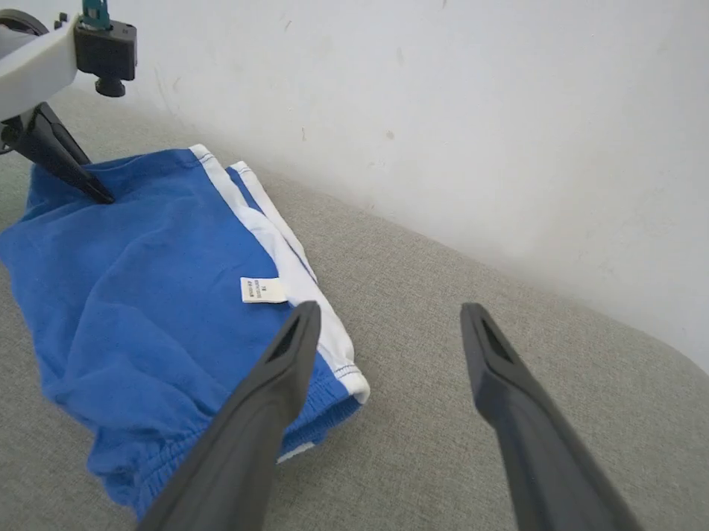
The white wall at pixel (587, 111) — depth (cm)? Use a full sentence.
=> Looking through the camera, the white wall at pixel (587, 111) is about 33.1 centimeters away.
Looking at this photo, what's the depth of the garment at pixel (141, 296) (cm)? Use a full sentence.
=> From where the picture was taken, the garment at pixel (141, 296) is about 23.2 centimeters away.
Which is nearest the camera out of the point at (129, 221) and the point at (351, 467)? Use a full sentence.
=> From the camera's viewpoint, the closer of the point at (129, 221) and the point at (351, 467) is the point at (351, 467).
I want to know how far the point at (558, 93) is from the camera. Report lengths in cm. Use a full sentence.
=> The camera sees the point at (558, 93) at a depth of 33.5 centimeters.
From the camera's viewpoint, is the point at (346, 33) closer in than the point at (411, 386)? Answer yes or no.
=> no
Could you tell me how far apart the white wall at pixel (587, 111) and the point at (351, 467) really are (cm)? Use a full sentence.
=> Going straight from the white wall at pixel (587, 111) to the point at (351, 467) covers 37.0 centimeters.
